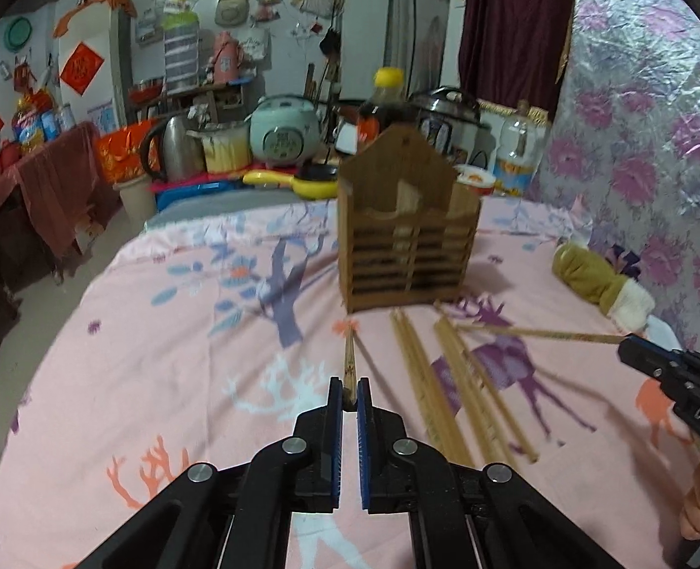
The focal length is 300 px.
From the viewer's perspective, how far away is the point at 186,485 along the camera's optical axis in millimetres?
50

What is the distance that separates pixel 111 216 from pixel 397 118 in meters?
2.204

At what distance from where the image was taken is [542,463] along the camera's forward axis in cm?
18.4

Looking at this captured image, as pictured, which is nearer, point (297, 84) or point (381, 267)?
point (381, 267)

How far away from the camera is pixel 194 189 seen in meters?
0.792

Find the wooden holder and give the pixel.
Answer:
[408, 251]

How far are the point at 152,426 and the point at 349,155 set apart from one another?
849mm

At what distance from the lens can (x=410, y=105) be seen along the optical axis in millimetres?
323

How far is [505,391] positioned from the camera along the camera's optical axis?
0.248 meters

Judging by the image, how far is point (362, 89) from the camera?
1.898 metres

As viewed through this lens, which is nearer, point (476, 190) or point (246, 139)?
point (476, 190)

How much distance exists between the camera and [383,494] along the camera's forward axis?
0.057 m

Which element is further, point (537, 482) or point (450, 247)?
point (450, 247)

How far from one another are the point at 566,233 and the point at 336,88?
6.418 ft

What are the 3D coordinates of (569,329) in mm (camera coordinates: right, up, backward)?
(285, -52, -317)

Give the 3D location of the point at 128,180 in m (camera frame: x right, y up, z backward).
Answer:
(-1.360, 0.682, -1.437)

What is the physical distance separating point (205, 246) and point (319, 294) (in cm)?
23.9

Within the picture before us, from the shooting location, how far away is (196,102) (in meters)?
1.553
